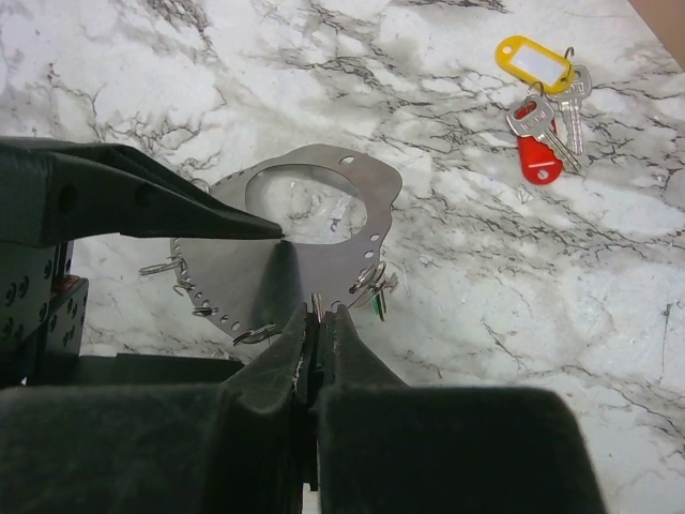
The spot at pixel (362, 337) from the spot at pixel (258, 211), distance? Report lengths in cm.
~10.7 centimeters.

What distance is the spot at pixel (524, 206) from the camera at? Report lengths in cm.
~24.5 centimeters.

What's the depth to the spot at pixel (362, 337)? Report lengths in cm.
~25.8 centimeters.

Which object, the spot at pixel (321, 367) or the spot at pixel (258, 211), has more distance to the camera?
The spot at pixel (258, 211).

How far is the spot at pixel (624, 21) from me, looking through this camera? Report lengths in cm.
~24.3 centimeters.

